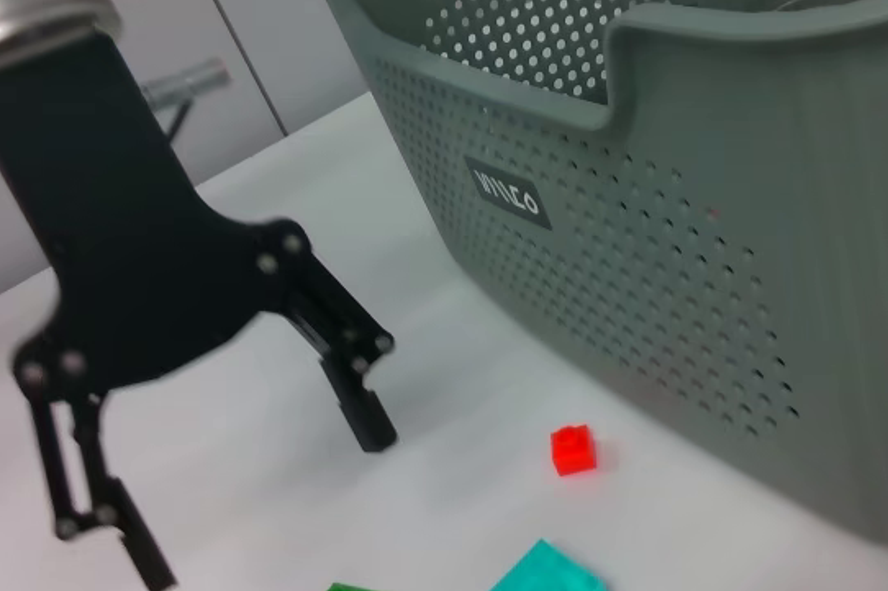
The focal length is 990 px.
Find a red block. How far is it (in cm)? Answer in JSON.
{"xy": [575, 449], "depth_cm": 38.9}
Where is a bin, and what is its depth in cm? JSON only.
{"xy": [724, 228], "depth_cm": 26.8}
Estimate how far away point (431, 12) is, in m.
0.52
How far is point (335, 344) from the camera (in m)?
0.35
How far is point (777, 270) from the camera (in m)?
0.26
